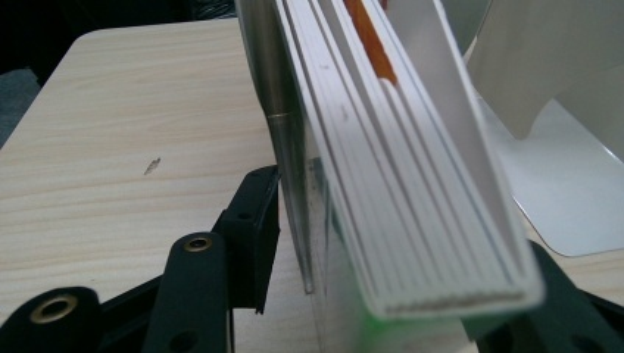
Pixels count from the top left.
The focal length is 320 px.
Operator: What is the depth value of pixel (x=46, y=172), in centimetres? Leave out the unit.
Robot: 20.7
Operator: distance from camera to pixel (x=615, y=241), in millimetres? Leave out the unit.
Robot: 169
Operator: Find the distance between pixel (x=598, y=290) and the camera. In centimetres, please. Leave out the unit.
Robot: 15.3
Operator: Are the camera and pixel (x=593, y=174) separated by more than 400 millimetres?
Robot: no
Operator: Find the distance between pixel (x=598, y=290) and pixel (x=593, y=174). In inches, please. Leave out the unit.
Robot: 3.3
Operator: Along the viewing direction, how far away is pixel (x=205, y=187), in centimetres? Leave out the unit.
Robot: 19.7
